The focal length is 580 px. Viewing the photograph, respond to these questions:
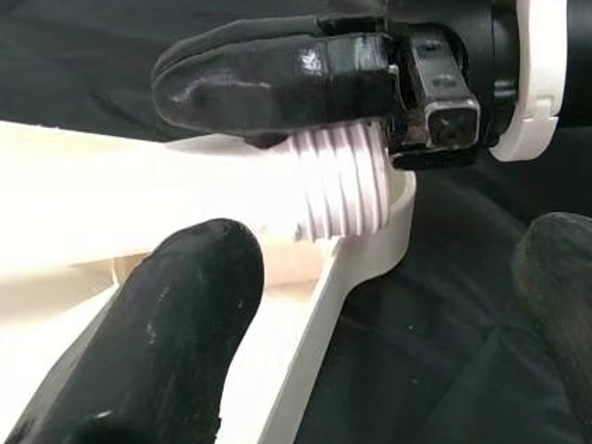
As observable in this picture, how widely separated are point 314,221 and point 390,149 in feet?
0.098

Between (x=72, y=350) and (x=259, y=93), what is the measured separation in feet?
0.301

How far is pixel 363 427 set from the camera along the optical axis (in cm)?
18.5

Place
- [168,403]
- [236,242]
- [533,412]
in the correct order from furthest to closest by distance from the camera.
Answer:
[533,412] > [236,242] > [168,403]

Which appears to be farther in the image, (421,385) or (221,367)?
(421,385)

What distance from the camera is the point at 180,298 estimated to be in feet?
0.238

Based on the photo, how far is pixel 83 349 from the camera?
67 mm

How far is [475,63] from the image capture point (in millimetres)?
149

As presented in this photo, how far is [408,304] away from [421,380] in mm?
32

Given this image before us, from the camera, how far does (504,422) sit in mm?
180

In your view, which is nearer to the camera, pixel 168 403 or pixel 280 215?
pixel 168 403

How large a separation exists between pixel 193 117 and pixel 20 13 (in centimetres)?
37.9

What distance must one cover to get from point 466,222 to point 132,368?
7.79 inches

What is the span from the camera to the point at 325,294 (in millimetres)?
182

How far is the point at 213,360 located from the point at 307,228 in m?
0.094

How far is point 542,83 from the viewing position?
0.150 m

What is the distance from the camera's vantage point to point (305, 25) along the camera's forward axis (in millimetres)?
160

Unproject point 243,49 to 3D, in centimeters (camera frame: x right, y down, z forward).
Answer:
(-1.3, -4.4, 14.7)

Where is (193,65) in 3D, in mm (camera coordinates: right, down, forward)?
(-26, -40, 149)

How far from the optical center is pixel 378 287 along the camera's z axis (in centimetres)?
22.6

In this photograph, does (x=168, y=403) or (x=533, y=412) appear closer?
(x=168, y=403)

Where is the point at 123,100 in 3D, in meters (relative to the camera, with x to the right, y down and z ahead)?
(-0.101, -0.071, 0.344)

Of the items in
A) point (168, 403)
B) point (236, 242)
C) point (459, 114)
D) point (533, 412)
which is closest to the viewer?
point (168, 403)
